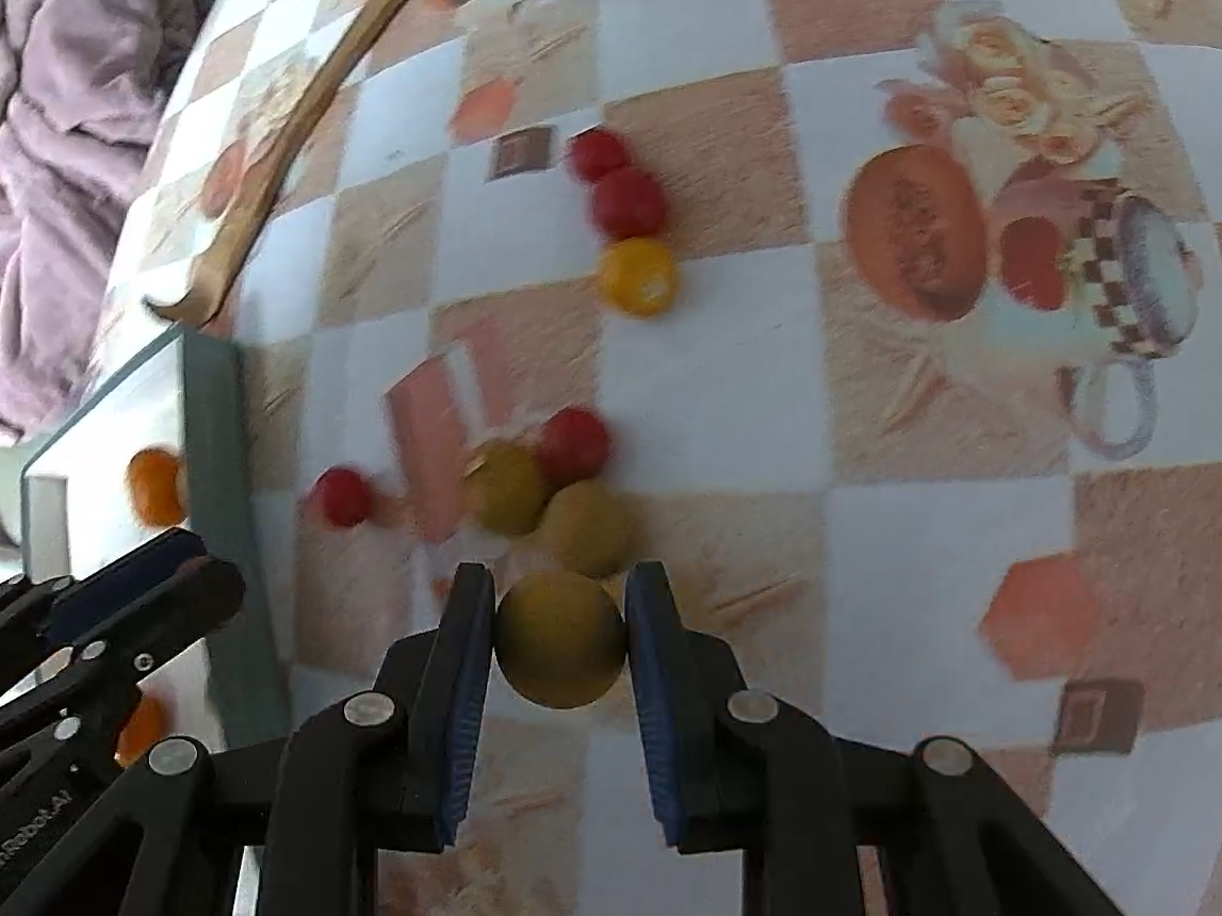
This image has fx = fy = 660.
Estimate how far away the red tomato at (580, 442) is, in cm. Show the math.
Physical size ≈ 2.0 cm
Opposite edges: (538, 456), (611, 432)
Size in the image = √((611 - 538)² + (456 - 432)²) = 77 px
Depth = focal length × physical size / size in the image = 660 × 2.0 / 77 = 17.1 cm
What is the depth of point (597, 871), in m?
0.157
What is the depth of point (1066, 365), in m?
0.126
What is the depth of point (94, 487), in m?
0.316
